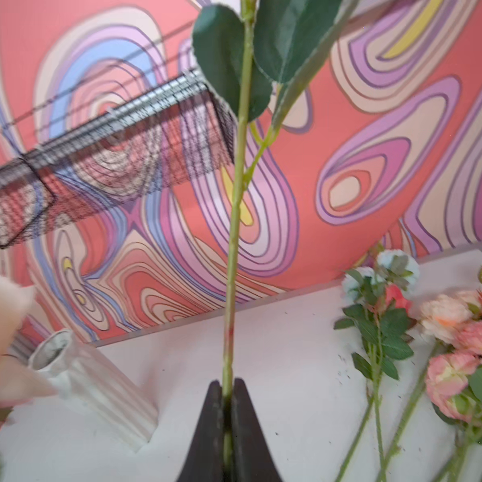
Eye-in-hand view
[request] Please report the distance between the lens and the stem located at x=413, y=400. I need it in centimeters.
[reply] 37.4 cm.
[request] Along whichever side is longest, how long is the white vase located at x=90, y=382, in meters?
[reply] 0.246 m.
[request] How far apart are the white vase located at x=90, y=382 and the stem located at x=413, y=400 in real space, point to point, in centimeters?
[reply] 46.2 cm.
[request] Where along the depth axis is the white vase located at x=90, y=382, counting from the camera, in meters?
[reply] 0.396 m.
